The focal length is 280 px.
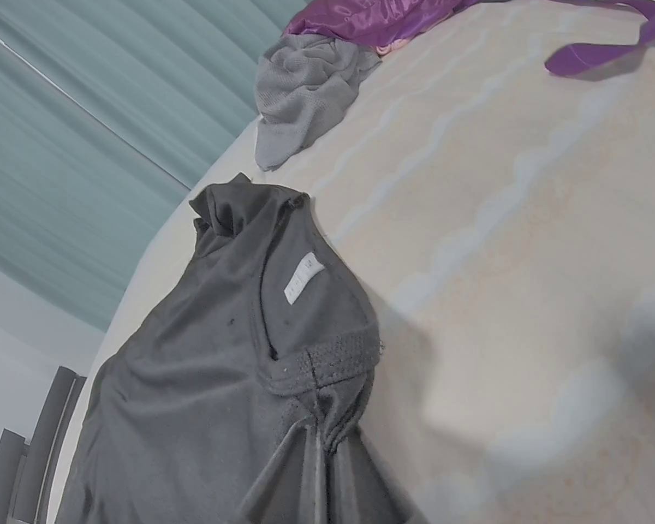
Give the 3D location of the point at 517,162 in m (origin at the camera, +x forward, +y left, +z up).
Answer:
(0.117, -0.091, 0.048)

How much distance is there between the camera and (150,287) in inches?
23.04

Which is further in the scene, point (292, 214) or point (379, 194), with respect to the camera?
point (292, 214)

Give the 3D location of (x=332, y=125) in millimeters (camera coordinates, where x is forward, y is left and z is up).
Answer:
(317, -6, 160)

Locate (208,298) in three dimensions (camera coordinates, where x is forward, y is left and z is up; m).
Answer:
(0.256, 0.114, -0.034)

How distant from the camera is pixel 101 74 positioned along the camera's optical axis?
1070 mm

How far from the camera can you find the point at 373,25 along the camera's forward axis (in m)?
0.35

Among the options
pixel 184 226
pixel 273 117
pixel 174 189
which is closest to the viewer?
pixel 273 117

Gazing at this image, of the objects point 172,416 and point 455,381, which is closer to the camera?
point 455,381

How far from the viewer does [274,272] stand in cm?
20.7

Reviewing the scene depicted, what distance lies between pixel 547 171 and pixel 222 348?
224 millimetres

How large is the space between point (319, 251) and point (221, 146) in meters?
1.56

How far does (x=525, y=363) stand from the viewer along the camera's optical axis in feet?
0.25

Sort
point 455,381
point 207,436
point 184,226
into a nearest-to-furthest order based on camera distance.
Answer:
point 455,381, point 207,436, point 184,226

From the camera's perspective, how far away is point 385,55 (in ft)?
1.24

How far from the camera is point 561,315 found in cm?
7.4

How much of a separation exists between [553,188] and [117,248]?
86.78 inches

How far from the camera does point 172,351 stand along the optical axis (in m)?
0.27

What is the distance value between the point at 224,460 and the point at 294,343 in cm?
7.5

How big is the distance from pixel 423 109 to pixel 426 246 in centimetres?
13.5

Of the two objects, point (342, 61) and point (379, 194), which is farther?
point (342, 61)

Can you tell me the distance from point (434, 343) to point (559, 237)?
0.202ft

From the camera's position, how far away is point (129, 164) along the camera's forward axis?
139.2 cm
